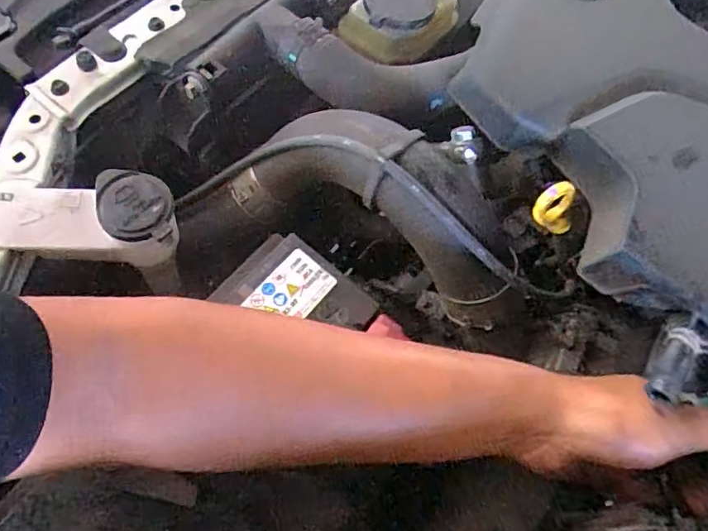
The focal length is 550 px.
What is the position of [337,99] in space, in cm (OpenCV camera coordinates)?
(-1.6, -14.8, 47.3)

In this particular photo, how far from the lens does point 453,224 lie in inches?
15.01

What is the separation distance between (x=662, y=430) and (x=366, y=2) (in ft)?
1.254

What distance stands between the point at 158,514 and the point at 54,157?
27.7cm

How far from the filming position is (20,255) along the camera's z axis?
0.378 metres

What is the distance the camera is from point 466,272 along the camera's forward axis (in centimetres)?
41.2

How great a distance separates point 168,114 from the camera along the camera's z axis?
459mm

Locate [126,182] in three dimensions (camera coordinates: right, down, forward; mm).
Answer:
(-163, -59, 371)

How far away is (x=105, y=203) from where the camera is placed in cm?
36.9

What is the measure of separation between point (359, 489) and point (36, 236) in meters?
0.275

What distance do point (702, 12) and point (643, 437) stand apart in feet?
1.083

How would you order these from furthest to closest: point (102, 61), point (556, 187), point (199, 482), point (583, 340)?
point (583, 340), point (102, 61), point (556, 187), point (199, 482)

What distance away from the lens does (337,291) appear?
40.9 centimetres

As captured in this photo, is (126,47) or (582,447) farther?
(126,47)

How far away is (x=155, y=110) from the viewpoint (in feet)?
1.490

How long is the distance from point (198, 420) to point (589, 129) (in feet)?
1.041

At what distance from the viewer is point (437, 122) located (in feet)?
1.523

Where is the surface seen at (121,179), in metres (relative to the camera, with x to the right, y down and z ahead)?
(-0.166, -0.062, 0.371)

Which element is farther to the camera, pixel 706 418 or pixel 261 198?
pixel 261 198

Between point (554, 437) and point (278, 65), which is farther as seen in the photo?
point (278, 65)

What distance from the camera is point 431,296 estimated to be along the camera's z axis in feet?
1.724

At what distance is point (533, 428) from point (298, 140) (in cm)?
25.4

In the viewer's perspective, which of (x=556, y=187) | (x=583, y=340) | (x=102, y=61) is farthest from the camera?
(x=583, y=340)
